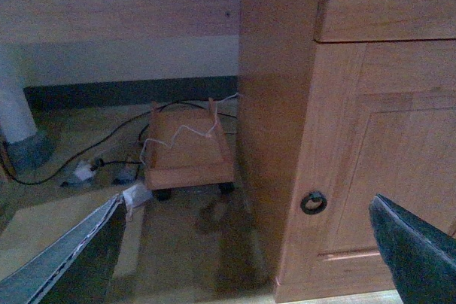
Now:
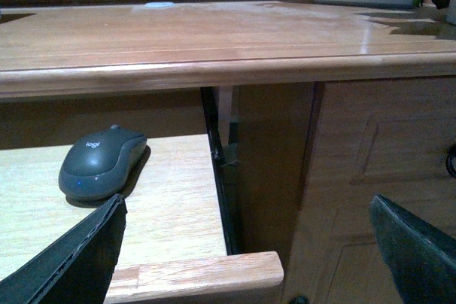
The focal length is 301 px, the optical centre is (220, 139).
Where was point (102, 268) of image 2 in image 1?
on the gripper
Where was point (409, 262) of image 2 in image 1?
on the gripper
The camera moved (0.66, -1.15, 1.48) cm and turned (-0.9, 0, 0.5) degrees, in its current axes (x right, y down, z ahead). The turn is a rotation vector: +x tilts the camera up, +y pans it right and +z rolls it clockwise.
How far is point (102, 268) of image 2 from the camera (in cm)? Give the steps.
In image 1: it moves with the camera, so can't triangulate
Depth by eye ≈ 8.5 cm
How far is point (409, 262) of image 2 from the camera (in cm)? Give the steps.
In image 1: it moves with the camera, so can't triangulate
Depth by eye ≈ 8.3 cm
